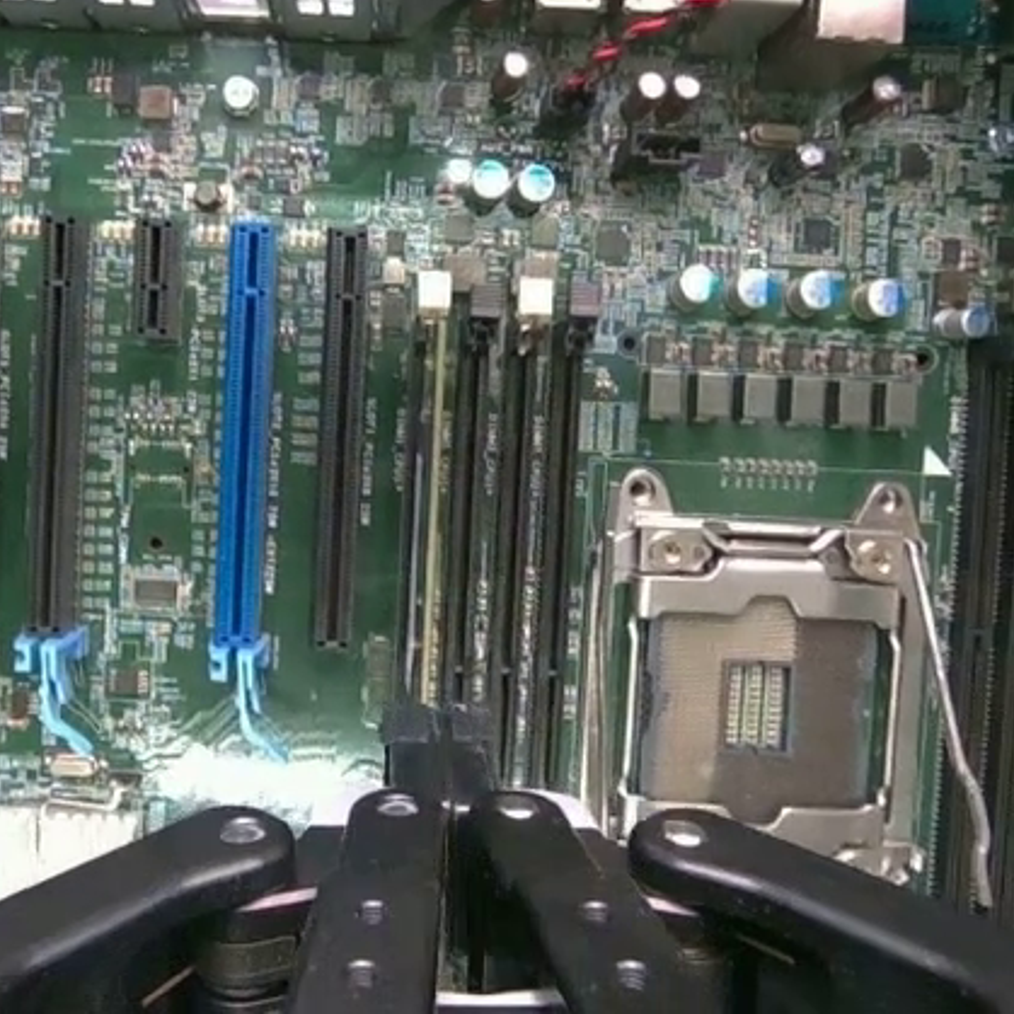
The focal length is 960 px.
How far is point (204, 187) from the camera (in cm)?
20.5
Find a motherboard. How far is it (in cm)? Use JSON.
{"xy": [410, 371], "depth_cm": 20.9}
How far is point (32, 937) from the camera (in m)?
0.08
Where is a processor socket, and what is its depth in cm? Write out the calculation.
Position in the image: (775, 632)
Endpoints: (625, 671), (920, 678)
Size in pixels = sqrt((920 - 625)^2 + (678 - 671)^2) = 295 px
Actual size ≈ 6.7 cm
Distance from the camera = focal length * actual size / size in pixels = 960 * 6.7 / 295 = 21.8 cm
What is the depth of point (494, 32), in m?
0.21
